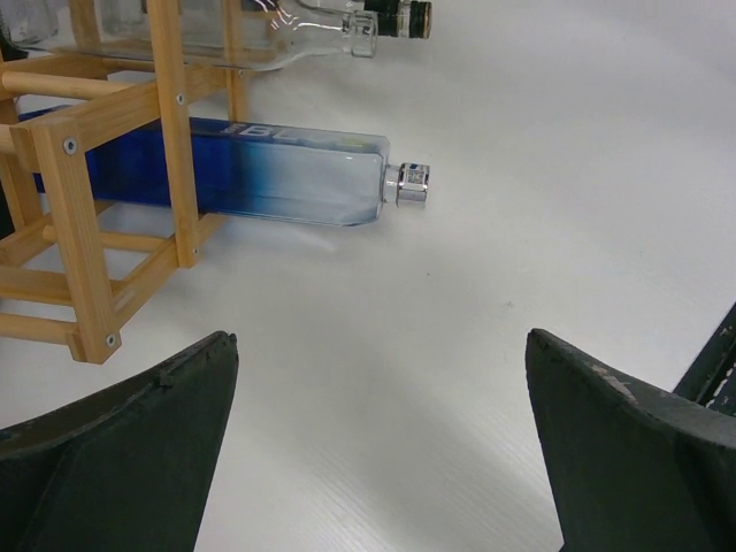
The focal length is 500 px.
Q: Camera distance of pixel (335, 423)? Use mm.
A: 399 mm.
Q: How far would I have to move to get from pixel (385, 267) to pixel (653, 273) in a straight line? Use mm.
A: 230 mm.
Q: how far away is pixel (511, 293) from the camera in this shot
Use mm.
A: 419 mm.
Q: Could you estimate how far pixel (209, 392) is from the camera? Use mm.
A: 126 mm.
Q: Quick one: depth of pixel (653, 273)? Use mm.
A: 416 mm.
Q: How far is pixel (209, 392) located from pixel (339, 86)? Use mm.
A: 424 mm.
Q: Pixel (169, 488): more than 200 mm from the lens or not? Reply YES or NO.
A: NO.
